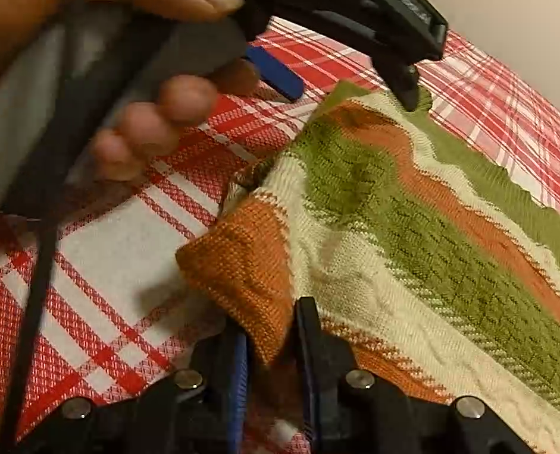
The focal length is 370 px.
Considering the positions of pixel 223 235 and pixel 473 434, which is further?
pixel 223 235

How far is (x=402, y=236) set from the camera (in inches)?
6.03

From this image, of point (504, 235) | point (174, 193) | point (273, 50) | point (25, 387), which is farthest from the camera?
point (273, 50)

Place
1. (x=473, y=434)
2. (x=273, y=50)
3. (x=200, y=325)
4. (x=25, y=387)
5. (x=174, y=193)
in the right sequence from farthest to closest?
1. (x=273, y=50)
2. (x=174, y=193)
3. (x=200, y=325)
4. (x=25, y=387)
5. (x=473, y=434)

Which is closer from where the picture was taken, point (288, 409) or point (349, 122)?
point (288, 409)

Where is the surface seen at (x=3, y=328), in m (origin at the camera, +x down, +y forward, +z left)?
(0.034, 0.088, 0.087)

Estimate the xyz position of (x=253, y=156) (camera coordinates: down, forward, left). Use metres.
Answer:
(-0.036, 0.183, 0.013)

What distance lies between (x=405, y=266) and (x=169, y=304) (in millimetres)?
94

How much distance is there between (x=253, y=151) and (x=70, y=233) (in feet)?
0.33

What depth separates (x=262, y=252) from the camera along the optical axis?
0.340 feet

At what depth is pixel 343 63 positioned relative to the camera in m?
0.33

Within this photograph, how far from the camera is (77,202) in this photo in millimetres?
128

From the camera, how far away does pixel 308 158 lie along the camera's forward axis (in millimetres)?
161

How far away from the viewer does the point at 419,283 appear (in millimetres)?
144

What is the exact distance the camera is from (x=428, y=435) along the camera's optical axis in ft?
0.21

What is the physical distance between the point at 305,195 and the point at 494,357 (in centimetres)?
11.3

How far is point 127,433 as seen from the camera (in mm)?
61

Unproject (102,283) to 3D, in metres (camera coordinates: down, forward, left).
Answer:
(0.020, 0.111, 0.059)

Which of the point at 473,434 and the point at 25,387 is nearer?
the point at 473,434

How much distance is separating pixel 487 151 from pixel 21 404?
38.5cm

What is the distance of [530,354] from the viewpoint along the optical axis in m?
0.14

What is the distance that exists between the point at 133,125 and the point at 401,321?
11.4cm
